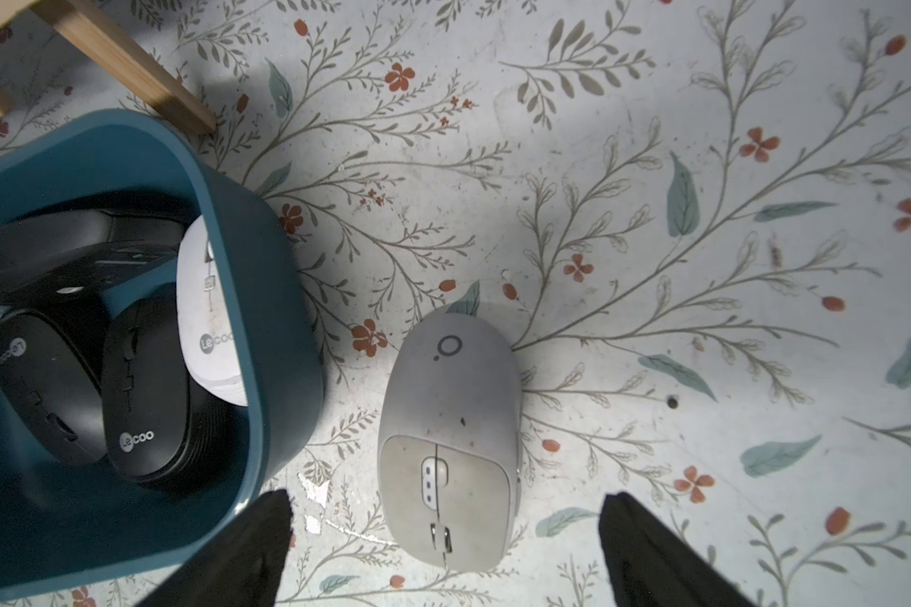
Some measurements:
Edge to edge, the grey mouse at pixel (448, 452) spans 6 centimetres.
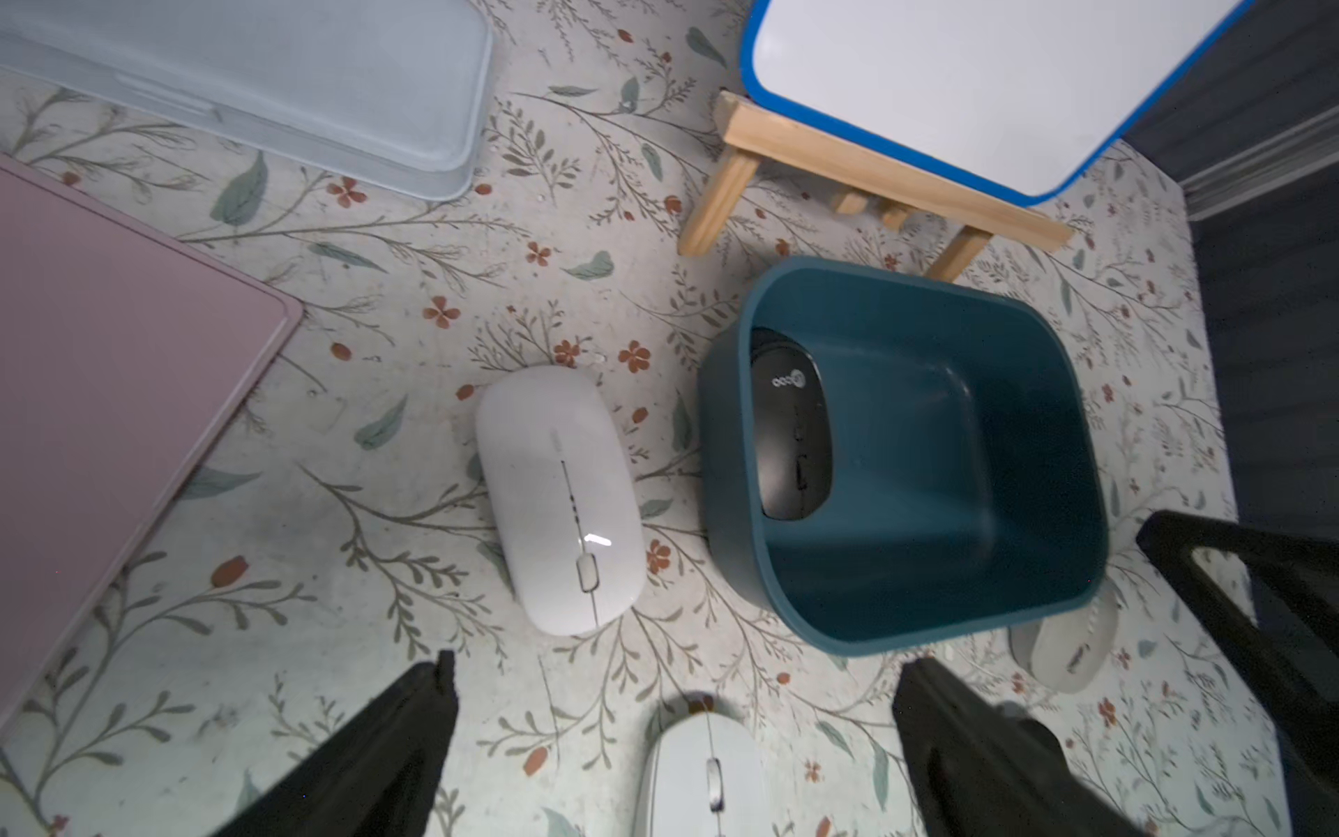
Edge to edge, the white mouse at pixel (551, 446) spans 6 centimetres.
